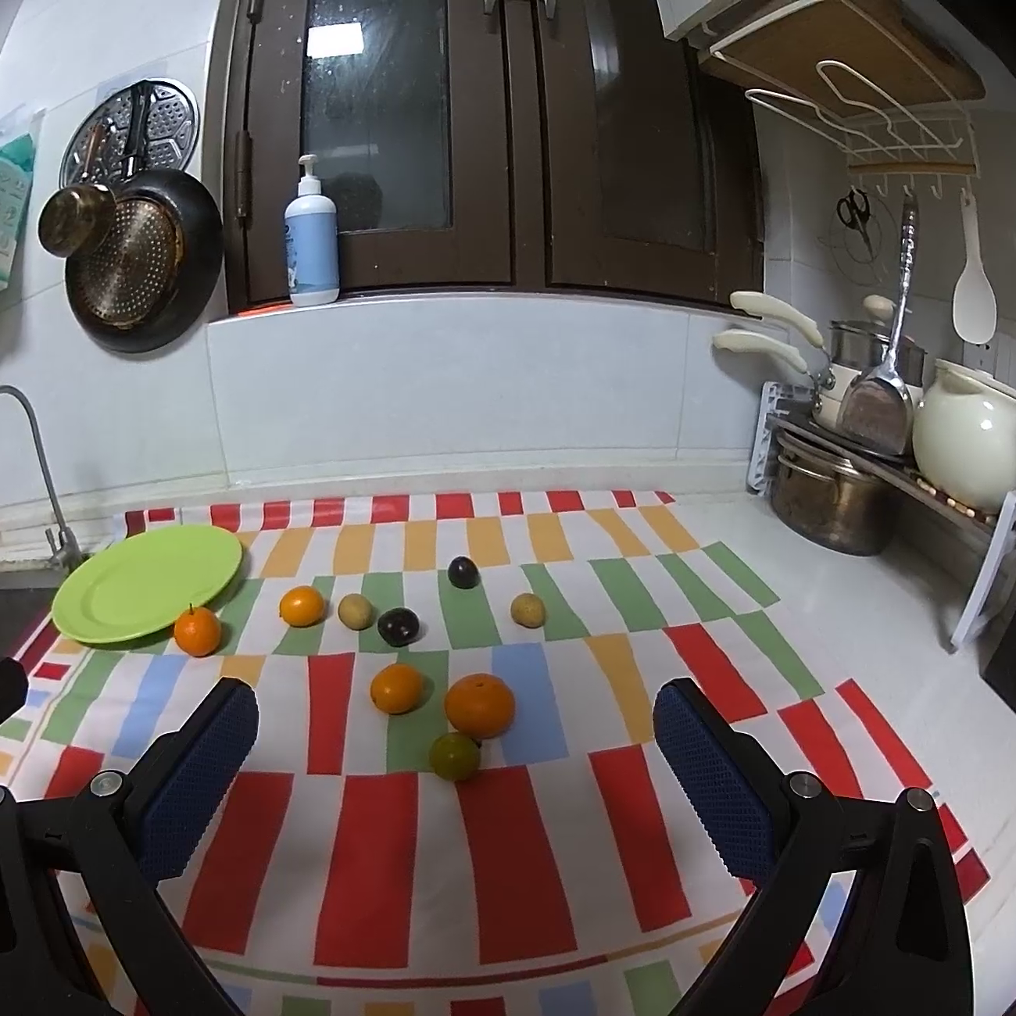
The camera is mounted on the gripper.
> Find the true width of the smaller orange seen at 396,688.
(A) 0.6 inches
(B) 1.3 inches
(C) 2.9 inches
(B) 1.3 inches
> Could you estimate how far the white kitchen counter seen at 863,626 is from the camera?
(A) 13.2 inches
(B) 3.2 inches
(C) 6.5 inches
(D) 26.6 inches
(A) 13.2 inches
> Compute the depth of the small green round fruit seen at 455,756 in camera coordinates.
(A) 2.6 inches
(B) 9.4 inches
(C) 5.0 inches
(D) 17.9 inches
(B) 9.4 inches
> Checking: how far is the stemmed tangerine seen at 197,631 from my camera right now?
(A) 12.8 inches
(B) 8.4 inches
(A) 12.8 inches
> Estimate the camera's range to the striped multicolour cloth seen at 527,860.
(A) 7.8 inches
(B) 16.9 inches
(A) 7.8 inches
